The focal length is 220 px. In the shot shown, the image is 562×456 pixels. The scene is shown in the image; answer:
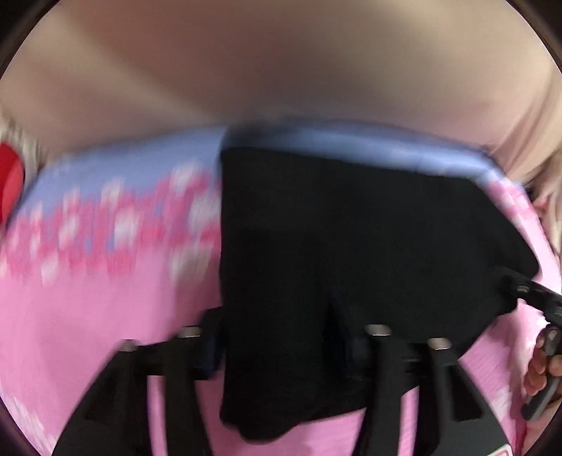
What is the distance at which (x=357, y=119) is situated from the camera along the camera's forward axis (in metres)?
0.248

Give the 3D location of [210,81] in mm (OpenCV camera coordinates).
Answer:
(-77, -167, 183)

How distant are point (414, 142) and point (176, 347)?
0.380 metres

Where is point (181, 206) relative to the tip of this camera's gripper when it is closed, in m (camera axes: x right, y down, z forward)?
(-0.097, -0.064, 0.062)

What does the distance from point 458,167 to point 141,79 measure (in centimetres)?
47.6

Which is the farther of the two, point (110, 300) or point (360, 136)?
point (360, 136)

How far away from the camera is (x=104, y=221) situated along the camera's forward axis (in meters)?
0.176

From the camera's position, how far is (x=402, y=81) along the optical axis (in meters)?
0.163

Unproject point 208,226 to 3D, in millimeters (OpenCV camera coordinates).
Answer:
(-63, -9, 181)

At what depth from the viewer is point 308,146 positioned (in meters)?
0.254

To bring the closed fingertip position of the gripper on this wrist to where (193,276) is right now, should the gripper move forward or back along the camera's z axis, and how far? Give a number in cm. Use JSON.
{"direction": "forward", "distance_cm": 2.2}

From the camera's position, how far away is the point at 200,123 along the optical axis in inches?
9.69

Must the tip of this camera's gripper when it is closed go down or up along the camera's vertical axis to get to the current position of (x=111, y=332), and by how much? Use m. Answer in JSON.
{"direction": "down", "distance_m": 0.038}

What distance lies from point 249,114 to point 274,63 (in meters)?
0.090

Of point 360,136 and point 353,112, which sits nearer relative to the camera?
point 353,112

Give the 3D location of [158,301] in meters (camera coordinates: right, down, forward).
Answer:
(-0.091, 0.048, 0.138)

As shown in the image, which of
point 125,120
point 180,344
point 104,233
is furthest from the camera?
point 125,120

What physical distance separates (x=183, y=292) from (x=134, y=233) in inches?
3.28

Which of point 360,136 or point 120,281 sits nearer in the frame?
point 120,281

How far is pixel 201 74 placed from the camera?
0.564 ft

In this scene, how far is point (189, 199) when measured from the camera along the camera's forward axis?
198 millimetres

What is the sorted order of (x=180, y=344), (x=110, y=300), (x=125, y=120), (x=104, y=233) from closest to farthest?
(x=180, y=344) < (x=110, y=300) < (x=104, y=233) < (x=125, y=120)

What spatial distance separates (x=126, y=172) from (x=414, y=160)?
395mm

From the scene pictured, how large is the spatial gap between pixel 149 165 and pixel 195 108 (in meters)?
0.091

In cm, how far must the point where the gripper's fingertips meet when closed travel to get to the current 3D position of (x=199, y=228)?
9.6

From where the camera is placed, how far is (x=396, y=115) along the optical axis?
0.228m

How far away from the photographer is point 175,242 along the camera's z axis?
0.169 metres
